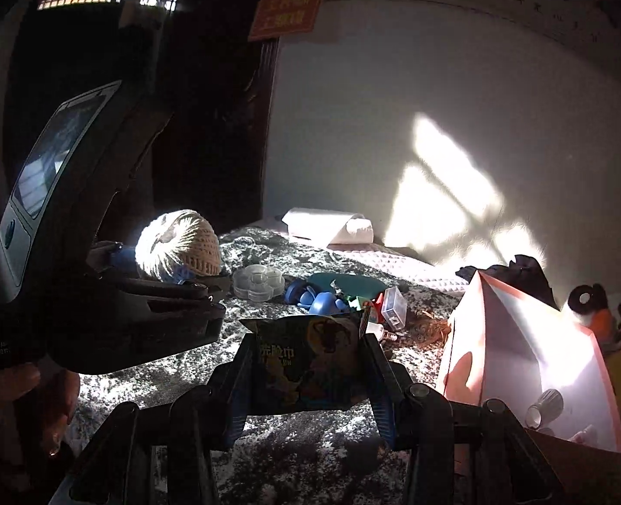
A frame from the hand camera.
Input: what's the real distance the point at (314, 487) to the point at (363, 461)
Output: about 64 millimeters
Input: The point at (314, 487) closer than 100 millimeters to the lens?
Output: no
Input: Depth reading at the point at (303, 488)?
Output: about 190 millimeters
